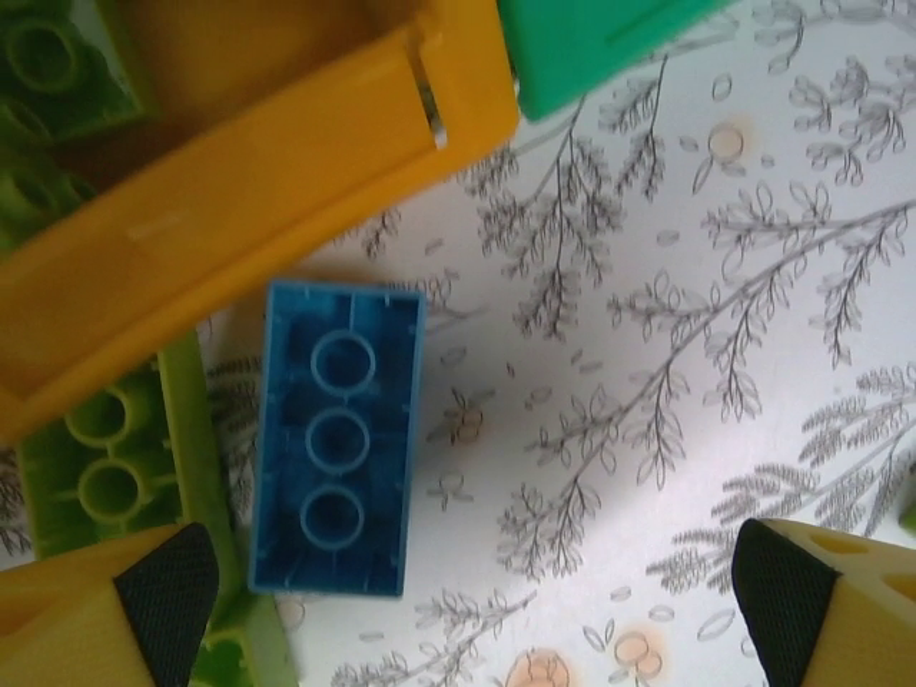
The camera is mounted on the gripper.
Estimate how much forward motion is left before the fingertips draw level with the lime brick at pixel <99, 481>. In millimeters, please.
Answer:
About 21 mm
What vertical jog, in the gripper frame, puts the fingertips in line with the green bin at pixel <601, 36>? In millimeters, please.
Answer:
78 mm up
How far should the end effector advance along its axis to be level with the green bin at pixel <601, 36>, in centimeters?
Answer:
About 4.7 cm
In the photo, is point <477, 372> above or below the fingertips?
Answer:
Above
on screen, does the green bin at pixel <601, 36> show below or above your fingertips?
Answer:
Above
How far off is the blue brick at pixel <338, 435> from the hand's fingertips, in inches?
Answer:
About 1.6 in
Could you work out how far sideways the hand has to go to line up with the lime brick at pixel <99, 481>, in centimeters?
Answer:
7.8 cm to the left
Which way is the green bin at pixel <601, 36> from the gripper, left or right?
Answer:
Right
